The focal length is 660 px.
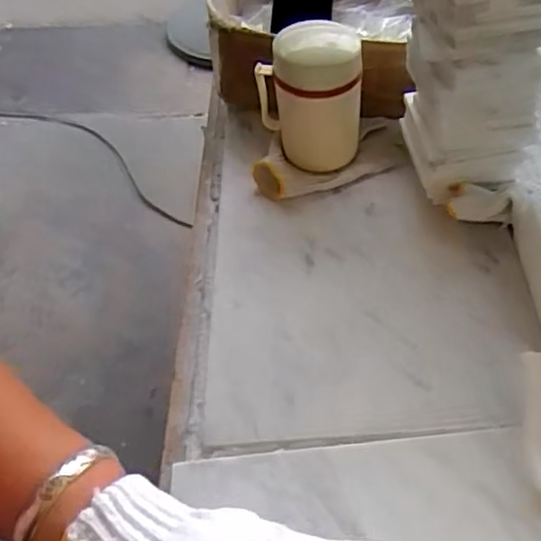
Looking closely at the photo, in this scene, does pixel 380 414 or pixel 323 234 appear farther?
pixel 323 234

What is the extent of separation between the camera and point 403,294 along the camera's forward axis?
63.7cm

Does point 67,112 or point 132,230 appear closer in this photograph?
point 132,230

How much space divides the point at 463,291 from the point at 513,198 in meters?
0.102

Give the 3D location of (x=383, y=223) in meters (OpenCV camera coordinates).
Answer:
(0.122, -0.051, 0.697)

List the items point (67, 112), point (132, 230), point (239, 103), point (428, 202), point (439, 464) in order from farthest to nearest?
point (67, 112) → point (132, 230) → point (239, 103) → point (428, 202) → point (439, 464)

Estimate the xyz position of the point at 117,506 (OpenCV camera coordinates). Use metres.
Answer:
(-0.065, 0.100, 0.305)

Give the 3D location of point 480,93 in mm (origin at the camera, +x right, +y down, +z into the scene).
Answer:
(189, -159, 566)

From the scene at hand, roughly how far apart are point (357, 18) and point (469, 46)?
13.82 inches

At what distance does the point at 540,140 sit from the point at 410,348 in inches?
13.21

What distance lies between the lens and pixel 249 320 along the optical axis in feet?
2.069

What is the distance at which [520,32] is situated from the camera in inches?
20.12

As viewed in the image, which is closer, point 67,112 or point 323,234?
point 323,234

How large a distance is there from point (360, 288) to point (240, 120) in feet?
0.946

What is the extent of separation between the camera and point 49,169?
190.4cm

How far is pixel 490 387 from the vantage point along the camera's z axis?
562mm

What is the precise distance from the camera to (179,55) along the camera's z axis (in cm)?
213.5

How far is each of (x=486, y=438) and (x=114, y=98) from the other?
5.823 ft

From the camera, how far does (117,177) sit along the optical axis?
1915 millimetres

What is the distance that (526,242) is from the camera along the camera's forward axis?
596mm

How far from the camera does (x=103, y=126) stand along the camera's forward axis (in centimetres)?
198.6

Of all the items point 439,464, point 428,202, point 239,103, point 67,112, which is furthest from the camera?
point 67,112

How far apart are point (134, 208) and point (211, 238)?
45.95 inches
